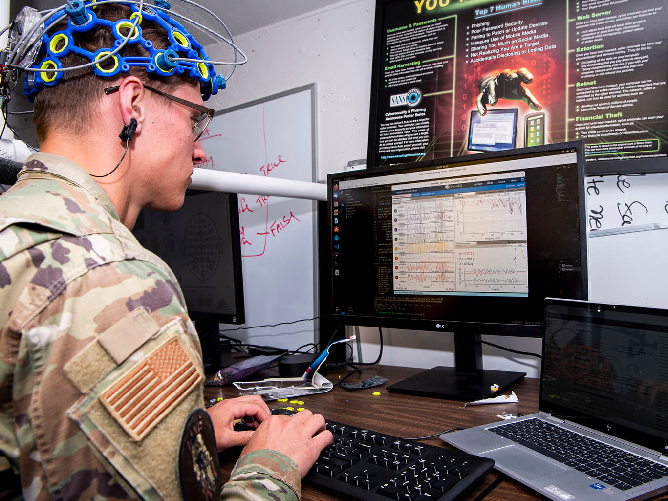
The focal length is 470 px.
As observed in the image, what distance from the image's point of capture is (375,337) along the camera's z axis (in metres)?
1.43

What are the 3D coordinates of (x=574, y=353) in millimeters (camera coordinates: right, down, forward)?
(396, 170, 775)

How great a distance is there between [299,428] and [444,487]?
0.22m

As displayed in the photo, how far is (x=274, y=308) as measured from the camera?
1.69m

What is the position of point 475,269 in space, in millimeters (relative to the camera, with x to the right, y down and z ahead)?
(312, 41, 1041)

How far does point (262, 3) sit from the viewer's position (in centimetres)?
166

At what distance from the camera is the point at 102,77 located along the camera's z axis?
24.9 inches

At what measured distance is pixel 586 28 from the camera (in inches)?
45.6

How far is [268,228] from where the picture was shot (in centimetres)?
174

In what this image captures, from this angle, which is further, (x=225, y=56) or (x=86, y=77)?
(x=225, y=56)

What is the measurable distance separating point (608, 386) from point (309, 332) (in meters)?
1.03

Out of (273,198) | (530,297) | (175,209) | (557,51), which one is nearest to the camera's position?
(175,209)

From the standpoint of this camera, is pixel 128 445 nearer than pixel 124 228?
Yes

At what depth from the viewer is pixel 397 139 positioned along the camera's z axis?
1.42 metres

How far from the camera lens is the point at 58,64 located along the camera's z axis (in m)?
0.63

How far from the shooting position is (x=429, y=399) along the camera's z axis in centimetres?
100

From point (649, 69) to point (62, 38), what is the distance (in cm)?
119

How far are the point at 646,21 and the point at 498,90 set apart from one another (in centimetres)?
35

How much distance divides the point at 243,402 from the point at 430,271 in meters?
0.52

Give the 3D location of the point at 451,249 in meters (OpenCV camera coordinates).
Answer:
(0.27, 0.00, 1.08)

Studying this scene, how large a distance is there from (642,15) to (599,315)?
804 mm

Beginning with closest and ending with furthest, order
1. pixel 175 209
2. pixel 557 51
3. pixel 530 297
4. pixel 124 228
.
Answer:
pixel 124 228
pixel 175 209
pixel 530 297
pixel 557 51

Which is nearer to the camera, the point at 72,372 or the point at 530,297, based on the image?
the point at 72,372
